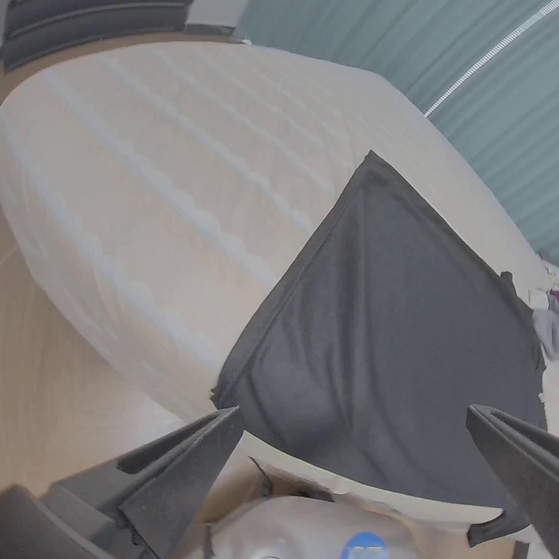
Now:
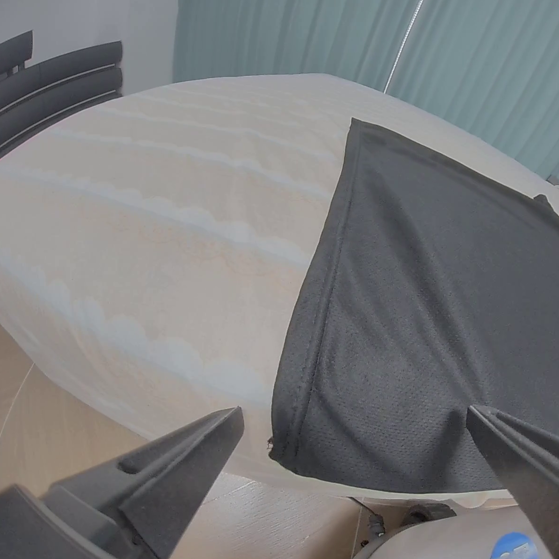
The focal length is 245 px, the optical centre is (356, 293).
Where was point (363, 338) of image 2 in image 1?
[287, 349]
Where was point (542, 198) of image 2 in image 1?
[507, 275]
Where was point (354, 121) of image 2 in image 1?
[370, 155]
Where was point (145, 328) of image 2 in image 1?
[154, 296]
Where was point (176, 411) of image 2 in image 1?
[157, 353]
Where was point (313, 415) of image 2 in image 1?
[241, 383]
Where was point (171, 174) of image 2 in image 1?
[199, 171]
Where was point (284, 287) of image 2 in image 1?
[251, 299]
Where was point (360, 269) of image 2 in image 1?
[305, 301]
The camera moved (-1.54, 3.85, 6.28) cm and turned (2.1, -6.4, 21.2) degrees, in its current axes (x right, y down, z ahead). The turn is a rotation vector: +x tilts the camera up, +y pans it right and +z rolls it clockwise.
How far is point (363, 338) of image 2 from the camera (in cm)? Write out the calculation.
In image 1: (287, 349)
Lens distortion: small
Corrected for the turn = (287, 349) rotated by (-2.1, 6.4, -21.2) degrees = (341, 373)
Parallax in y = 373 - 338 = 35 px
Pixels from centre = 373 - 293 = 80 px
Depth = (focal length * move down - pixels from centre * move ahead) / parallax = (245 * 3.85 - 80 * 6.28) / 35 = (943.25 - 502.4) / 35 = 440.85 / 35 = 12.6 cm
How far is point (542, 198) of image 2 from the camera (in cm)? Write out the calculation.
In image 1: (507, 275)
Lens distortion: too large to triangulate
Depth: about 43.3 cm
